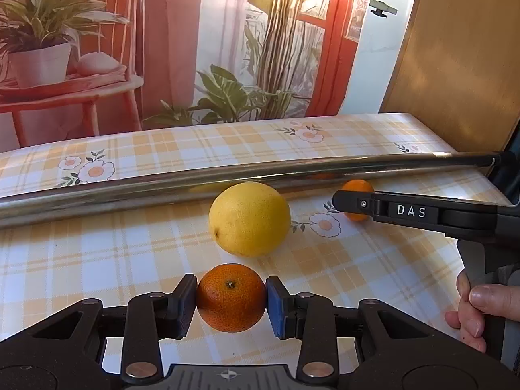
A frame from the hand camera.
### Tell me how far into the scene the large yellow citrus fruit at (249, 218) sits, measured from the camera. In mm, please. No need to be exact. Number only.
198

### Tell me how far into the scene the small orange at (231, 293) sits, measured from the camera. In mm, please. No need to be exact. Number only.
129

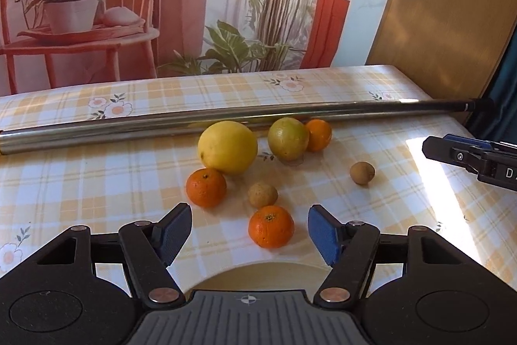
### Tell me how far into the scene the big yellow fruit at (227, 145) sits, measured from the camera. In mm, please. No need to be exact. Number only.
273

### Tell me how far into the scene the long metal pole sits, measured from the camera. In mm, please. No need to be exact. Number only.
260

